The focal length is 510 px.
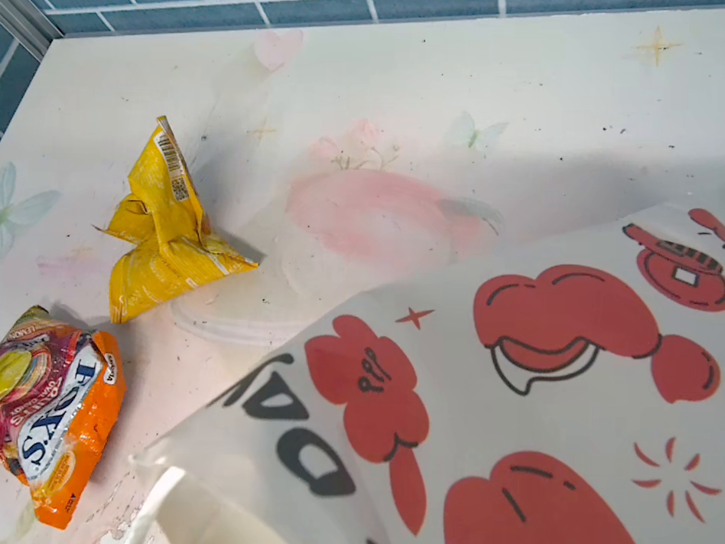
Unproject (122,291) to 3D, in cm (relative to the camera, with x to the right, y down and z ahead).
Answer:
(-18.5, 1.7, 41.0)

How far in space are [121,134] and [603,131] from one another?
449mm

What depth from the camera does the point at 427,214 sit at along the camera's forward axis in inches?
15.61

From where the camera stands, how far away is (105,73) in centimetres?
59.6

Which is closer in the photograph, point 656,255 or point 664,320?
point 664,320

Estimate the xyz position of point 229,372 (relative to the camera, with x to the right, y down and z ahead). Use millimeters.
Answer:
(-100, 73, 391)

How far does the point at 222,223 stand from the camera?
0.453m

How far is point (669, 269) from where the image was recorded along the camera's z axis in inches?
7.19

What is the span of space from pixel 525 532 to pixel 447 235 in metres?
0.292

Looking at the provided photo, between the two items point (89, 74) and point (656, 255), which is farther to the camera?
point (89, 74)

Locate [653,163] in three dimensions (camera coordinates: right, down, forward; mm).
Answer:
(204, -69, 361)

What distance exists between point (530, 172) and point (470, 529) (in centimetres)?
32.5

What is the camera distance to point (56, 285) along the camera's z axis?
0.482m

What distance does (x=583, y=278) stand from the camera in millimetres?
173

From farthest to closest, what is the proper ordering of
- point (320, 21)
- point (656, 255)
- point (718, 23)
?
point (320, 21), point (718, 23), point (656, 255)

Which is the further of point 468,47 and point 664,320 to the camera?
point 468,47

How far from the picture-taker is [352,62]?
0.489 metres

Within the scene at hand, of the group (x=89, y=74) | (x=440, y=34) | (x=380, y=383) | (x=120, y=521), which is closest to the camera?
(x=380, y=383)

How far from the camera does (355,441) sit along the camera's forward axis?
106 mm

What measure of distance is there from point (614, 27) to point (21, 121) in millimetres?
608

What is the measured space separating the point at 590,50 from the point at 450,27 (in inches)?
4.77

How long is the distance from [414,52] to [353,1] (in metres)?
0.092

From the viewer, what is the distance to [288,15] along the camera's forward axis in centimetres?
55.2
